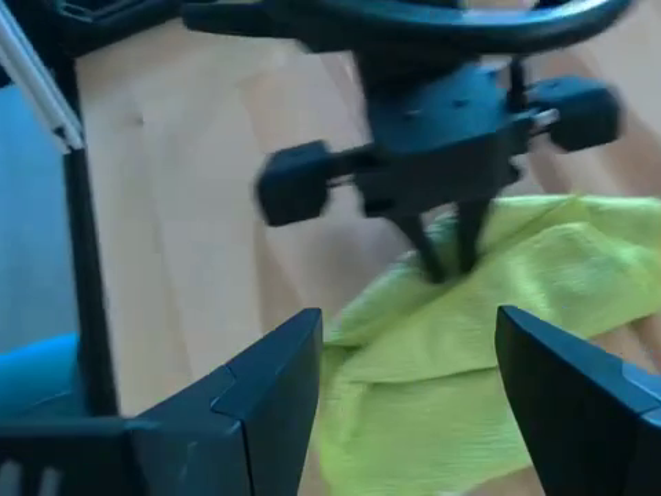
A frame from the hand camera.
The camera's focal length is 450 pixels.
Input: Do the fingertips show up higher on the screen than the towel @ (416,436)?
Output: yes
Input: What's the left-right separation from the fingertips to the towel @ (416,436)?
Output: right 1.8 centimeters
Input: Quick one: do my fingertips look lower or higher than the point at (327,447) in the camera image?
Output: higher
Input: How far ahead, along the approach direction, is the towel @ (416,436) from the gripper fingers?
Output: ~10.5 centimeters
